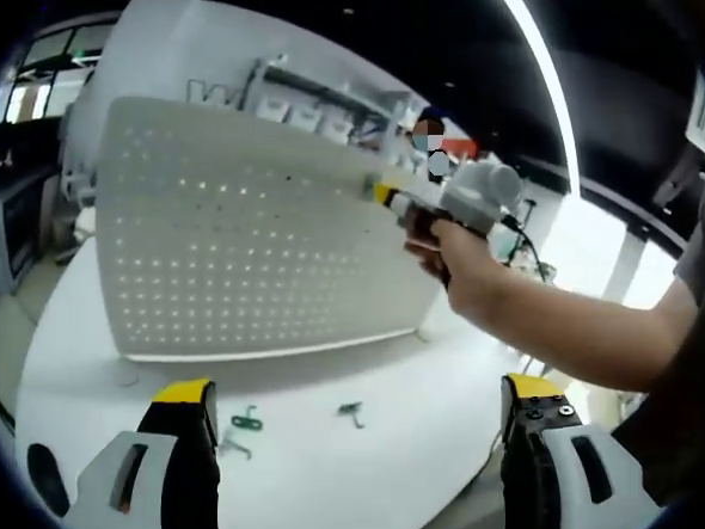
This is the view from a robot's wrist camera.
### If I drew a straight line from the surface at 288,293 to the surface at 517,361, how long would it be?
770 millimeters

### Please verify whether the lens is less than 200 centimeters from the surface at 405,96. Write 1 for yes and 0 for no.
0

